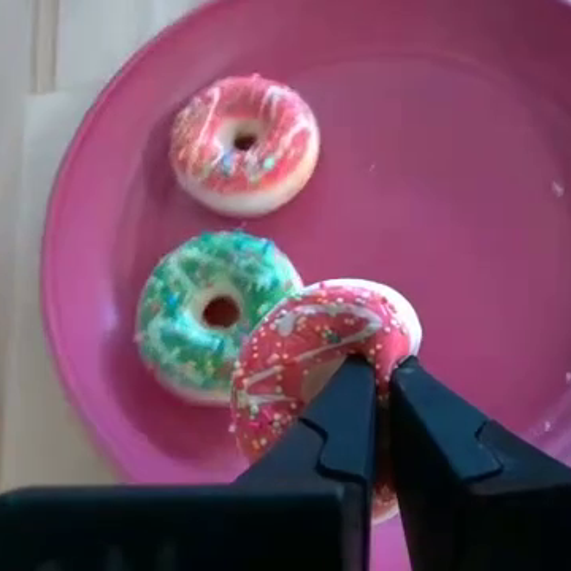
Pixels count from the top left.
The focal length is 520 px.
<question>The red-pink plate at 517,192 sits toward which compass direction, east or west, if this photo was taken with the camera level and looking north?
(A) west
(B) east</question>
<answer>(B)</answer>
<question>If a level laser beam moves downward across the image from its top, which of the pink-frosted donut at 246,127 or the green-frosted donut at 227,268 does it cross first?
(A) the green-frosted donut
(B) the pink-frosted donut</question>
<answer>(B)</answer>
